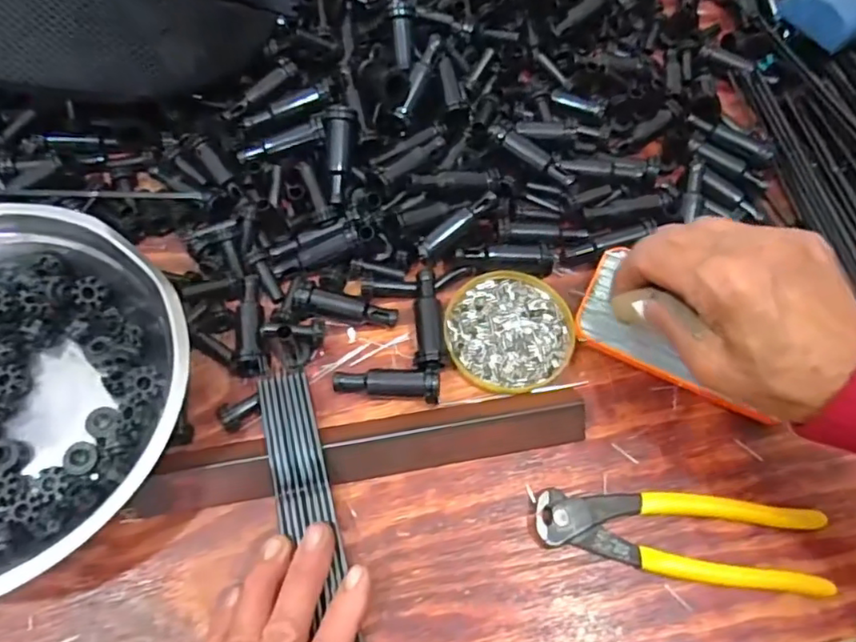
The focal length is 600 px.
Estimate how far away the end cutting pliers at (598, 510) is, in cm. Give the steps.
Edge pixels: (525, 487), (822, 527)
Physical size across the line of sight: about 17.2 cm
Size in the image = sqrt((822 - 525)^2 + (527 - 487)^2) = 300 px
Depth = focal length * physical size / size in the image = 600 * 17.2 / 300 = 34.4 cm
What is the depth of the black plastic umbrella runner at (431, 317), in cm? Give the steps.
Edge pixels: (429, 266), (430, 368)
Physical size across the line of sight: about 6.6 cm
Size in the image = sqrt((430 - 429)^2 + (368 - 266)^2) = 102 px
Depth = focal length * physical size / size in the image = 600 * 6.6 / 102 = 38.8 cm
